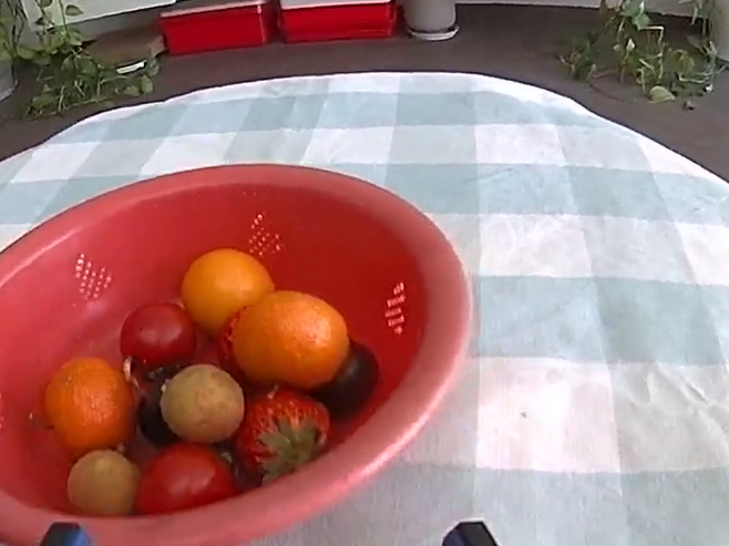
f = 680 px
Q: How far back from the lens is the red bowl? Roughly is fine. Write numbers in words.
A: Twenty-seven centimetres
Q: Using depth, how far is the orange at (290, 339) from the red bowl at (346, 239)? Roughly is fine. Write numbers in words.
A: Eight centimetres
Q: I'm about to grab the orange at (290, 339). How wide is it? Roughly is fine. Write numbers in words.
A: Four centimetres
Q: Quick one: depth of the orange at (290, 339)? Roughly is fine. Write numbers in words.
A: Twenty-one centimetres
